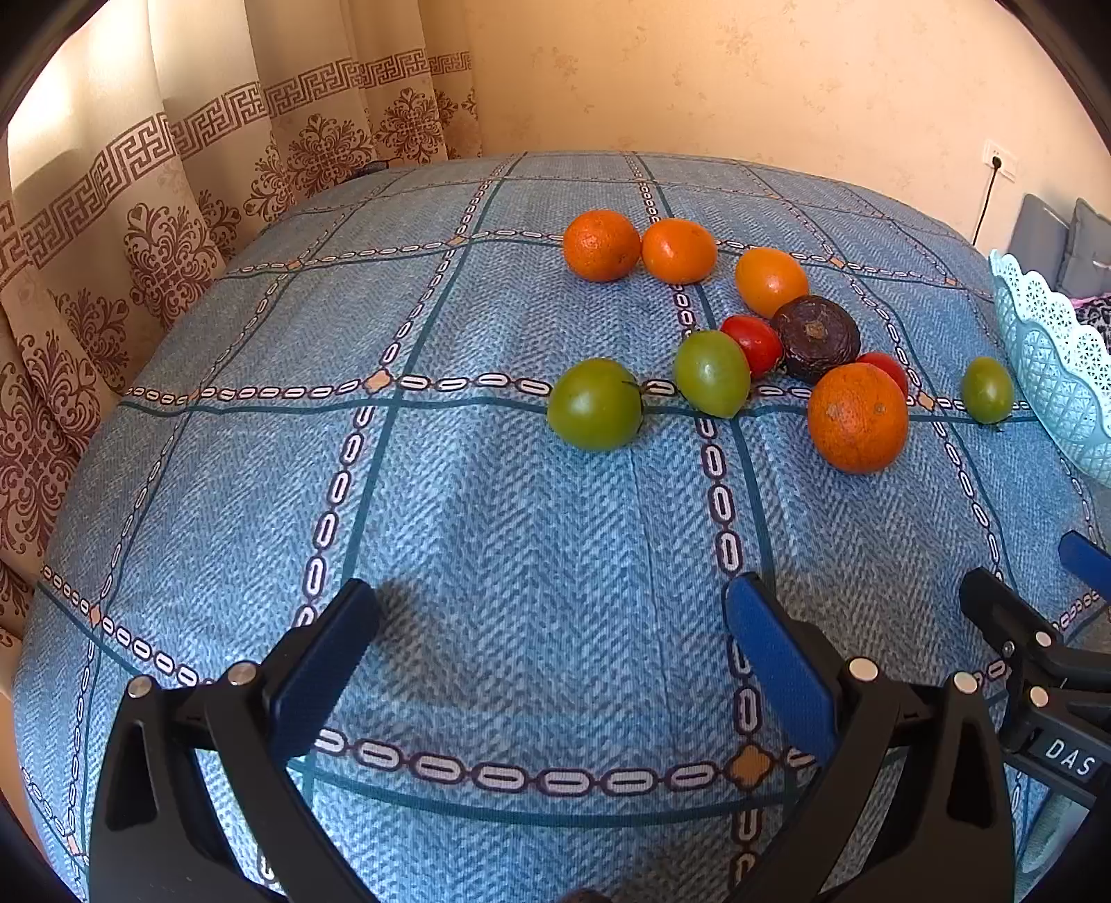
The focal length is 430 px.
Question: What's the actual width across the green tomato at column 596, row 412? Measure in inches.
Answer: About 1.1 inches

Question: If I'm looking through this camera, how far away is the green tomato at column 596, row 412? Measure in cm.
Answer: About 12.3 centimeters

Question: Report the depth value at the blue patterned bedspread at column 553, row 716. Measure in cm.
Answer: About 9.2 centimeters

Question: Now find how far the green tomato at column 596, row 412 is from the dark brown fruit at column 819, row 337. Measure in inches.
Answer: About 4.1 inches

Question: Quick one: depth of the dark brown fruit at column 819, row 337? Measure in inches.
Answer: About 5.6 inches

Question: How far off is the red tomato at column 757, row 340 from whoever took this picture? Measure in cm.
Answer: About 14.3 centimeters

